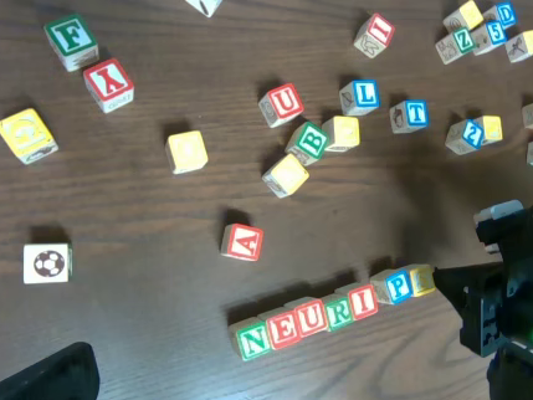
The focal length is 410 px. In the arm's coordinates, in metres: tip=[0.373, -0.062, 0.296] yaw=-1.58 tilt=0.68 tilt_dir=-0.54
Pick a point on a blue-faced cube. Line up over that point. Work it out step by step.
Blue-faced cube: pixel (359, 100)
Where the gripper would land: (162, 295)
Offset right in the picture ≈ 0.191 m
Offset up in the picture ≈ 0.208 m
Picture right, in the arm's axes = (cos(yaw), sin(yaw)) = (cos(-1.58), sin(-1.58)) = (-0.009, -1.000)
Picture up, in the arm's axes = (-sin(yaw), cos(yaw)) = (1.000, -0.009)
Move = offset right × picture right + offset up × picture up = 0.191 × (-0.009, -1.000) + 0.208 × (1.000, -0.009) = (0.206, -0.193) m
Target = tip + move = (0.373, -0.062) + (0.206, -0.193) = (0.579, -0.255) m
Distance to move = √(0.206² + (-0.193)²) = 0.282 m
Lined up to begin with (within 0.02 m)? 0.282 ≥ 0.02, so no
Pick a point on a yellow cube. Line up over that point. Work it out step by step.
Yellow cube: pixel (185, 149)
Where the gripper would land: (162, 295)
Offset right in the picture ≈ 0.011 m
Offset up in the picture ≈ 0.131 m
Picture right, in the arm's axes = (cos(yaw), sin(yaw)) = (cos(-1.58), sin(-1.58)) = (-0.009, -1.000)
Picture up, in the arm's axes = (-sin(yaw), cos(yaw)) = (1.000, -0.009)
Move = offset right × picture right + offset up × picture up = 0.011 × (-0.009, -1.000) + 0.131 × (1.000, -0.009) = (0.131, -0.012) m
Target = tip + move = (0.373, -0.062) + (0.131, -0.012) = (0.504, -0.074) m
Distance to move = √(0.131² + (-0.012)²) = 0.132 m
Lined up to begin with (within 0.02 m)? 0.132 ≥ 0.02, so no
